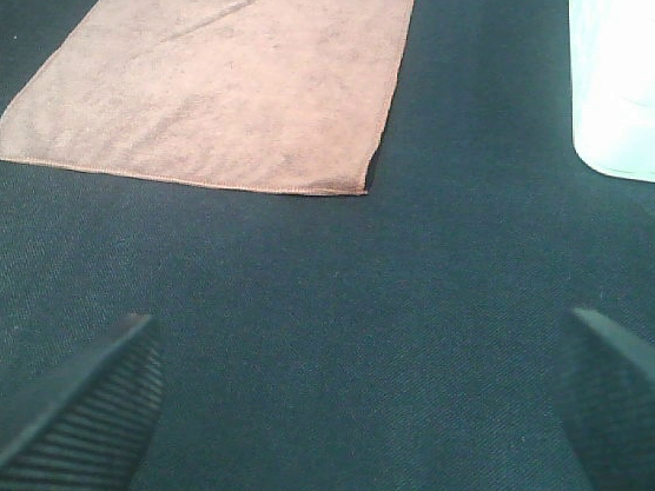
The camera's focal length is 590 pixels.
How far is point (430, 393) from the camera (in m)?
0.365
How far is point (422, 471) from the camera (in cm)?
33.7
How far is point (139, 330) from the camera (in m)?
0.107
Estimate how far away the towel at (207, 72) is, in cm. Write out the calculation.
Real span ≈ 33.2 cm
Edges: (49, 58), (394, 89)
Span in the image = √((394 − 49)² + (89 − 58)²) = 346 px
Distance from the camera = focal length × real span ÷ span in the image = 590 × 33.2 ÷ 346 = 56.6 cm
